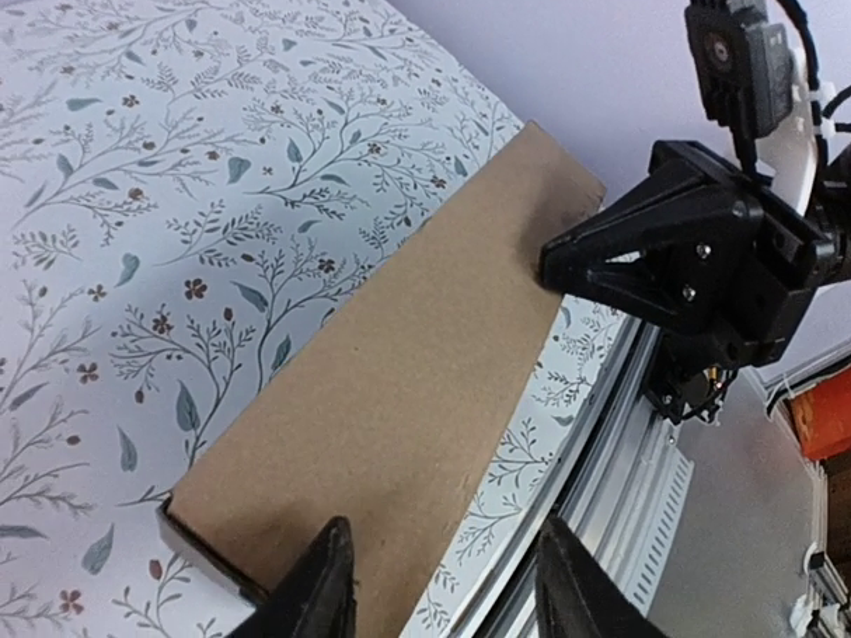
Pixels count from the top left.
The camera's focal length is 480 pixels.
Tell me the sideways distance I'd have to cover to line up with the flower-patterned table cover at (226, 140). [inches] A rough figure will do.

Left: 7 in.

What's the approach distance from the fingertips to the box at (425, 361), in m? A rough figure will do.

0.05 m.

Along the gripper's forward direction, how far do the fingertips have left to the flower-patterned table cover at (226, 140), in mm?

329 mm.

